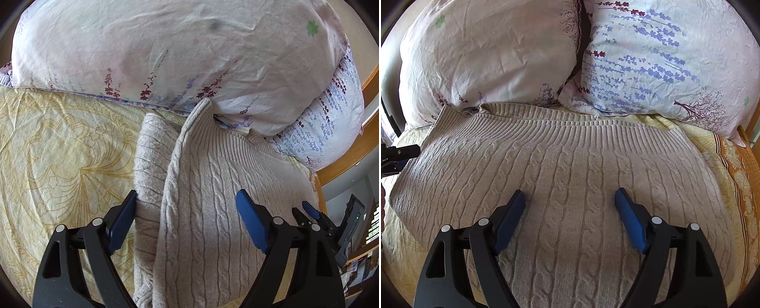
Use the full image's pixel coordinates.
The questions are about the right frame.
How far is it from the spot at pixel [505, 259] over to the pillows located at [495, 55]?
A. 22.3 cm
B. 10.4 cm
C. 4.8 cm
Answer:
A
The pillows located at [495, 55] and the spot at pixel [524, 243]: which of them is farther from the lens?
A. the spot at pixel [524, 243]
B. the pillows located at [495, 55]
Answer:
B
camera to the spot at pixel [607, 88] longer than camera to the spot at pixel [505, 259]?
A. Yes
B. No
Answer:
A
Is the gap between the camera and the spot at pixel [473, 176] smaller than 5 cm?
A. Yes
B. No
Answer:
B
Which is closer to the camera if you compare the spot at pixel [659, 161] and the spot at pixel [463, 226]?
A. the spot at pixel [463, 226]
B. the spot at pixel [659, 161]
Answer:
A
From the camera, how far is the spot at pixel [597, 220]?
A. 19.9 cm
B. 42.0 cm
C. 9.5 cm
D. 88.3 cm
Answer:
C
